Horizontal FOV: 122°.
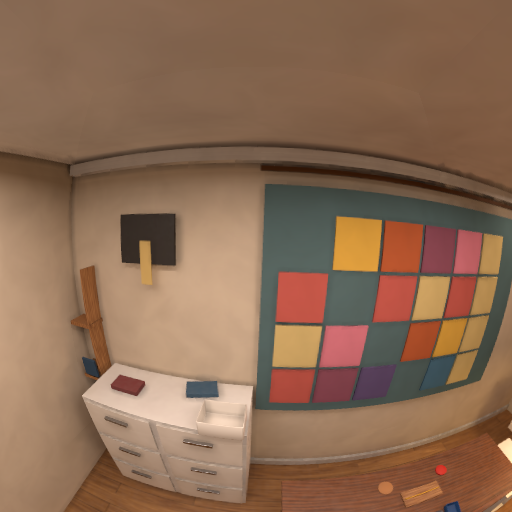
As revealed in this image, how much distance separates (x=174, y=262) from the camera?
1413 millimetres

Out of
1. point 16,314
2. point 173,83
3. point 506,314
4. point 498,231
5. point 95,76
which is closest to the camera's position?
point 95,76

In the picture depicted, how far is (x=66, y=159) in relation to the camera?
1.23m

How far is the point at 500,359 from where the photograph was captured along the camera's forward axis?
1447mm

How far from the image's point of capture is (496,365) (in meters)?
1.46

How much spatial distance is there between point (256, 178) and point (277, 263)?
0.51m

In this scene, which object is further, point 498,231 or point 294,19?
point 498,231

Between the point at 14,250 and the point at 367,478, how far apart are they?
8.470 feet

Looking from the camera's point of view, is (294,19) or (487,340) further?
(487,340)

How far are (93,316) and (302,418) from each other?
5.969 ft

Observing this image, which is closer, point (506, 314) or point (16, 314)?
point (16, 314)

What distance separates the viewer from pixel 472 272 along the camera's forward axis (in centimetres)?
130.2

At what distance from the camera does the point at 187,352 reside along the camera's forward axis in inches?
62.05

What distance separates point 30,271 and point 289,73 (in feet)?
5.83

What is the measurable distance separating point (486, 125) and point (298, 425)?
2258mm

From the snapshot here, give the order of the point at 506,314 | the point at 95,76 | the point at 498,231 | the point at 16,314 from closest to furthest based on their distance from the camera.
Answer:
the point at 95,76 → the point at 16,314 → the point at 498,231 → the point at 506,314

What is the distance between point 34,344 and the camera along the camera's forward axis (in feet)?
3.50

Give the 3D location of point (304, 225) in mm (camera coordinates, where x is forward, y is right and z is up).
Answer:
(1355, 278, 175)

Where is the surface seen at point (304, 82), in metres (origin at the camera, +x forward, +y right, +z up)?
(0.587, 0.146, 0.523)

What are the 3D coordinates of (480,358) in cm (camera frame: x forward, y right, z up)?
(141.8, 211.3, -96.5)

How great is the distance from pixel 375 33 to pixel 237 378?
6.241 feet

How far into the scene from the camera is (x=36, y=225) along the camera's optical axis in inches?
44.43

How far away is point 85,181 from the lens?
4.695 feet
